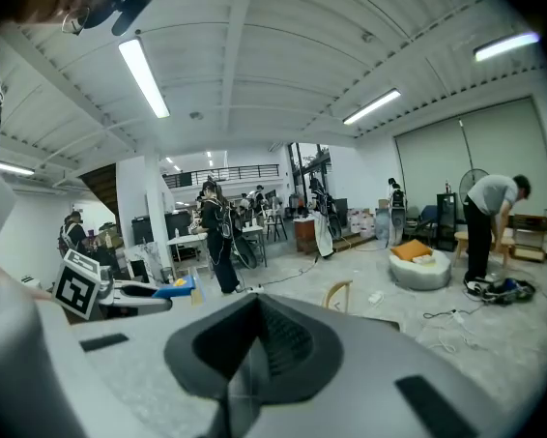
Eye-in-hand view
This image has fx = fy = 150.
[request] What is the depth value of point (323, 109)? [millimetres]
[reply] about 2410 millimetres
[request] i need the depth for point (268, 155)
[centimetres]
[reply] about 573.8 centimetres
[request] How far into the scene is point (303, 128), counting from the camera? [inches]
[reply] about 122.1 inches
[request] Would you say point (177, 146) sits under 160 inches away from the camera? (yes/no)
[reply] yes
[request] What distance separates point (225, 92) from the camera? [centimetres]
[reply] about 148.9 centimetres
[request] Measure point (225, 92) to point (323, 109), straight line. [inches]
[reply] about 74.0 inches
